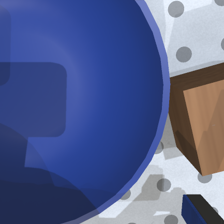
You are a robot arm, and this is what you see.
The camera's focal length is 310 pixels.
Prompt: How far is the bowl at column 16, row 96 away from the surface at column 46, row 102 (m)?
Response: 0.016 m

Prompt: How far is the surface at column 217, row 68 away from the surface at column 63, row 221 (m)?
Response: 0.105 m

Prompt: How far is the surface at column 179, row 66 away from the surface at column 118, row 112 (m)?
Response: 0.041 m

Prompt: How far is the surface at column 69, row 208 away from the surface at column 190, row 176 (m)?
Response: 0.072 m

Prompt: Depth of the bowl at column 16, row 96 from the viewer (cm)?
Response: 15.9 cm

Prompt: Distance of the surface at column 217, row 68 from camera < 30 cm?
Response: yes

